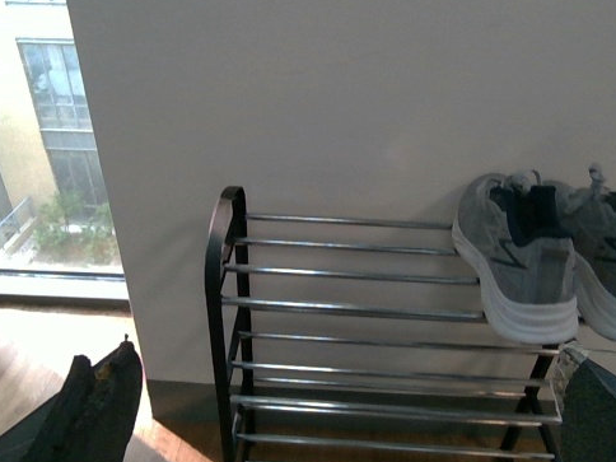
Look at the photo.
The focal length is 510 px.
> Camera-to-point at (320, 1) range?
approximately 53.1 cm
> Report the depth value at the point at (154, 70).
approximately 57.2 cm
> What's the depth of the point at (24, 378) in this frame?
approximately 93.5 cm
